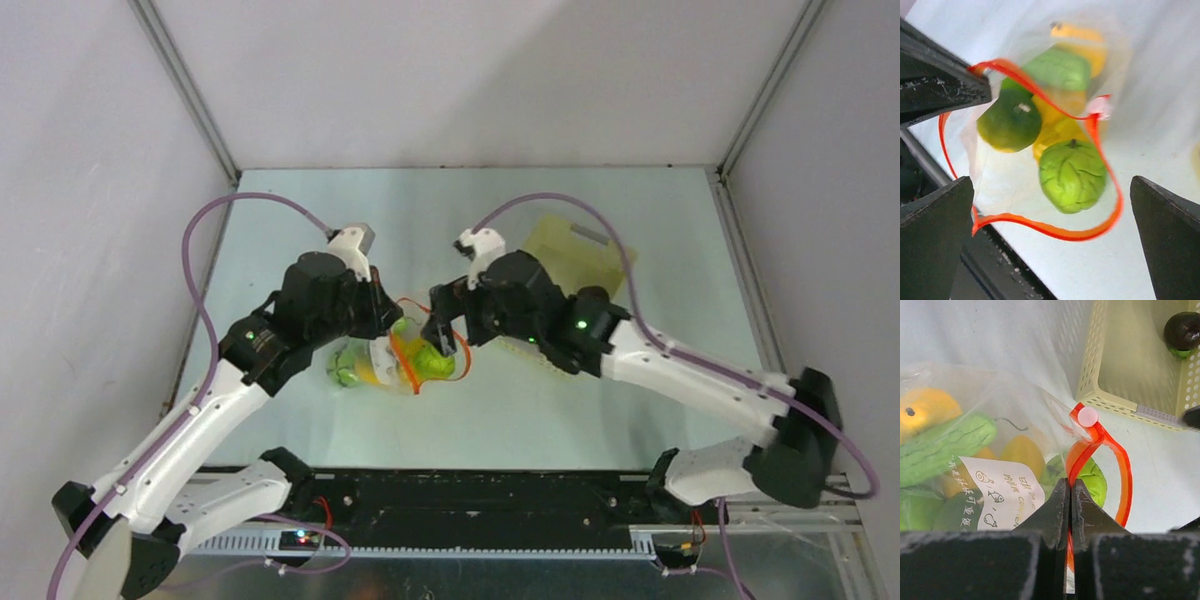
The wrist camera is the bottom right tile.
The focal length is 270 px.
Need depth of point (912, 418) from the camera. -> I'd say 284 mm.
whats closer to the camera point (1109, 353) or point (943, 352) -> point (943, 352)
Estimate the distance between the camera and point (1197, 434). -> It's about 463 mm away.
Estimate the camera's range to point (1169, 491). -> Around 436 mm.
What's the distance between point (1169, 491) and point (943, 352)? -> Straight line: 395 mm.
